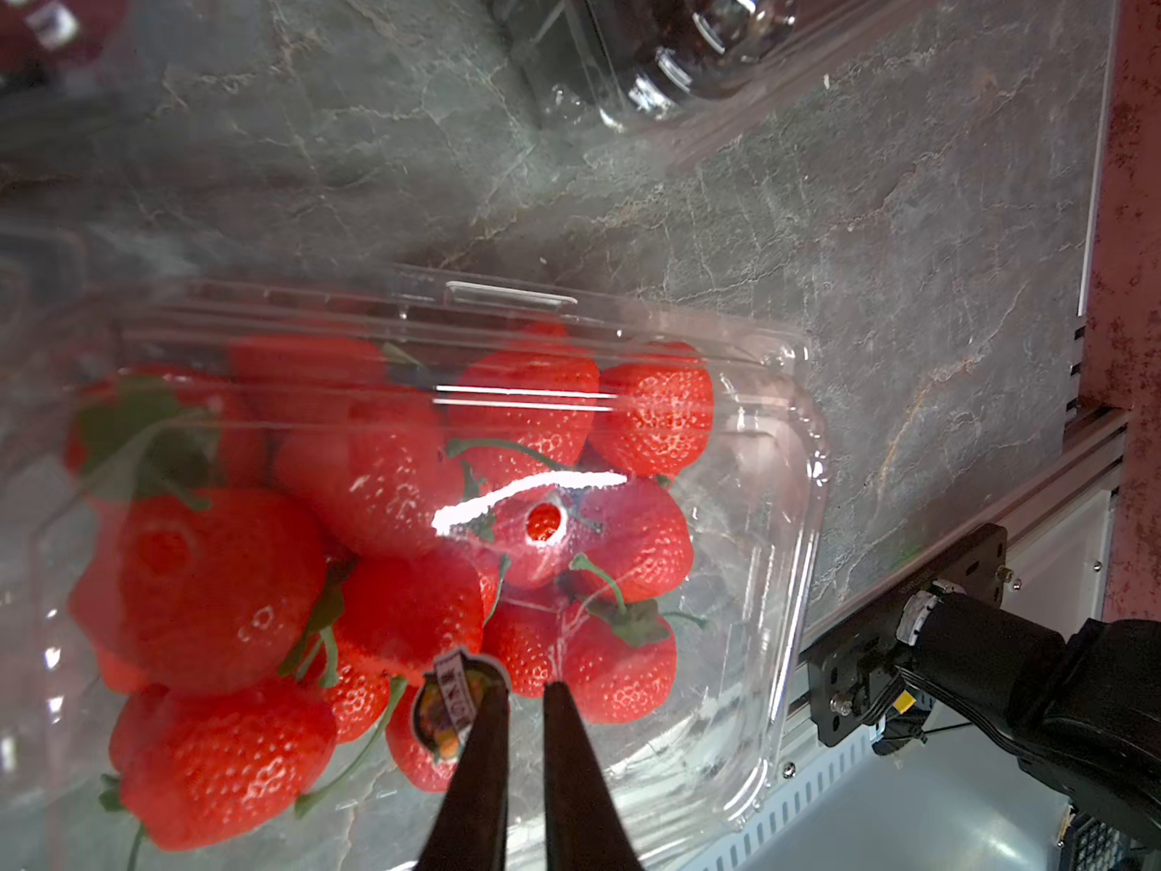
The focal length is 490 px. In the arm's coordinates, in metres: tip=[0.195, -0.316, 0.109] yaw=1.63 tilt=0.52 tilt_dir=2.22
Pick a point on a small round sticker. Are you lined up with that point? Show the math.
Small round sticker: pixel (449, 709)
Where the gripper would land: (477, 629)
Gap right in the picture: about -0.013 m
Gap up in the picture: about 0.000 m
Picture right, in the arm's axes = (cos(yaw), sin(yaw)) = (cos(1.63), sin(1.63)) = (-0.059, 0.998)
Picture up, in the arm's axes = (-sin(yaw), cos(yaw)) = (-0.998, -0.059)
Move = gap right * picture right + gap up * picture up = -0.013 * (-0.059, 0.998) + 0.000 * (-0.998, -0.059) = (0.001, -0.013) m
New position = tip + move = (0.195, -0.316) + (0.001, -0.013) = (0.196, -0.329) m
Distance to move = sqrt(0.001^2 + (-0.013)^2) = 0.013 m
Lined up (within 0.02 m)? 0.013 < 0.02, so yes
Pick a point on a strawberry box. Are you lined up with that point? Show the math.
Strawberry box: pixel (365, 491)
Where the gripper would land: (477, 629)
Gap right in the picture: about -0.023 m
Gap up in the picture: about 0.035 m
Picture right, in the arm's axes = (cos(yaw), sin(yaw)) = (cos(1.63), sin(1.63)) = (-0.059, 0.998)
Picture up, in the arm's axes = (-sin(yaw), cos(yaw)) = (-0.998, -0.059)
Move = gap right * picture right + gap up * picture up = -0.023 * (-0.059, 0.998) + 0.035 * (-0.998, -0.059) = (-0.034, -0.025) m
New position = tip + move = (0.195, -0.316) + (-0.034, -0.025) = (0.161, -0.341) m
Distance to move = sqrt((-0.034)^2 + (-0.025)^2) = 0.042 m
Lined up (within 0.02 m)? 0.042 >= 0.02, so no
